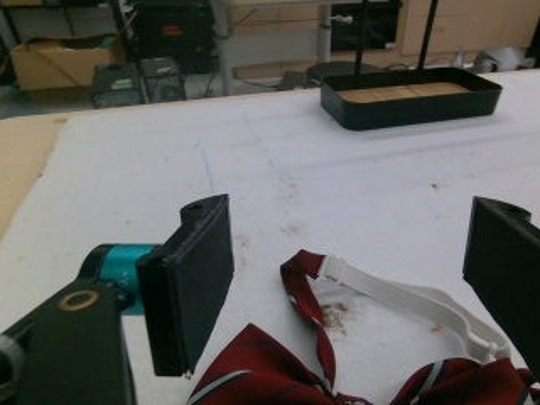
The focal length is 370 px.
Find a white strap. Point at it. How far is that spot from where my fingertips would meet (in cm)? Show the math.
Where the fingertips would meet: pixel (345, 226), depth ~ 11.4 cm
White strap: pixel (426, 301), depth ~ 19.2 cm
Forward = object depth - fingertip depth = 19.2 - 11.4 = 7.8 cm
Right of the fingertips ~ 4.9 cm
Down from the fingertips ~ 4.4 cm
Total distance = sqrt(forward**2 + right**2 + down**2) = sqrt(7.8**2 + 4.9**2 + 4.4**2) = 10.2 cm
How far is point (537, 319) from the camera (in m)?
0.08
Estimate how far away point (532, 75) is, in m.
0.57
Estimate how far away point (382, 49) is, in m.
2.79
